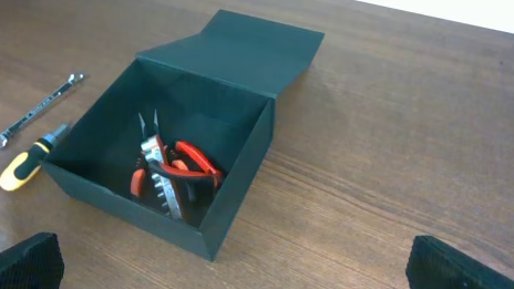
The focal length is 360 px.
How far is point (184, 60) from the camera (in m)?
0.48
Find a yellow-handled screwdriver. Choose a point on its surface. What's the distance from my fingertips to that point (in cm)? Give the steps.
Where the fingertips would meet: at (233, 253), depth ≈ 9.5 cm
Yellow-handled screwdriver: at (23, 167), depth ≈ 44.3 cm
Ahead = object depth - fingertip depth = 44.3 - 9.5 = 34.8 cm
Right of the fingertips ≈ -26.0 cm
Down from the fingertips ≈ 2.3 cm
Straight-line distance = sqrt(ahead^2 + right^2 + down^2) = sqrt(34.8^2 + (-26.0)^2 + 2.3^2) = 43.5 cm
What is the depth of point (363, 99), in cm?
52.1
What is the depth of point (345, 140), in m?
0.48
